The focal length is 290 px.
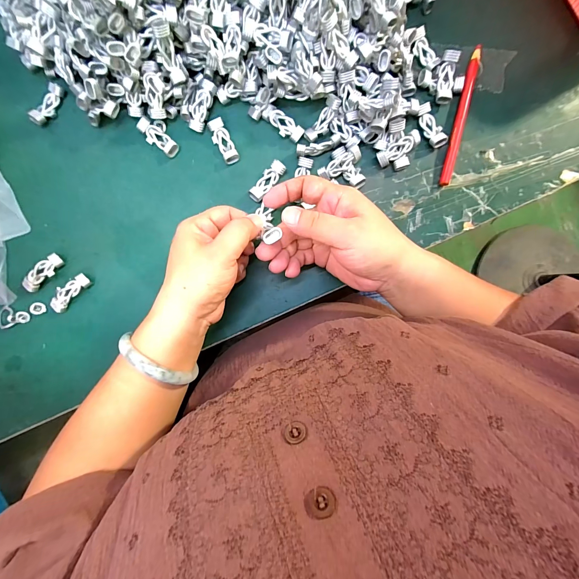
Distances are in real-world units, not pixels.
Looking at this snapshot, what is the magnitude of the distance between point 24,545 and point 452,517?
24.4cm

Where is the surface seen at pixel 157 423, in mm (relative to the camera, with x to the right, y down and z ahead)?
(-108, 110, 240)

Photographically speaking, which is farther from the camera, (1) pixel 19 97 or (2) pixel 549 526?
(1) pixel 19 97

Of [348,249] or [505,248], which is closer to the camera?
[348,249]

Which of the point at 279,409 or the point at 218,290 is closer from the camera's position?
the point at 279,409

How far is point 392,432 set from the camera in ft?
0.51

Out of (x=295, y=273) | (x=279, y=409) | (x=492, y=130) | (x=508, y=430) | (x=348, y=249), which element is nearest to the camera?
(x=508, y=430)

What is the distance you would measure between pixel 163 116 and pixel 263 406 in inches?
11.42

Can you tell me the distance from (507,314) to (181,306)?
0.26 meters

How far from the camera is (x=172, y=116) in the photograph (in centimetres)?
29.7

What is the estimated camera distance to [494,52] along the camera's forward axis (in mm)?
297

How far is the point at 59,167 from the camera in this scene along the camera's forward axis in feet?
1.00

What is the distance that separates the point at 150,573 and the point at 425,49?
447 mm

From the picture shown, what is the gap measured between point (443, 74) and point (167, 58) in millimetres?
262

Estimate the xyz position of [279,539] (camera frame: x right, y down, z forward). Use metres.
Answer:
(-0.004, 0.113, 0.133)

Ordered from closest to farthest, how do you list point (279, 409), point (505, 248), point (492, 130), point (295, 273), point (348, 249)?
point (279, 409) < point (348, 249) < point (295, 273) < point (492, 130) < point (505, 248)

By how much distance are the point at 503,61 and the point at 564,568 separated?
15.68 inches

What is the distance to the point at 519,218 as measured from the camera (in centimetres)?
101.6

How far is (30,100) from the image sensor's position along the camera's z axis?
12.14 inches

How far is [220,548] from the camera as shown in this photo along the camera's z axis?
0.433 feet

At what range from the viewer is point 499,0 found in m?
0.29

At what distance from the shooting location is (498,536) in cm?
11.9

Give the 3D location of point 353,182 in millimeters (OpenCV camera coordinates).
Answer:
(63, -105, 290)
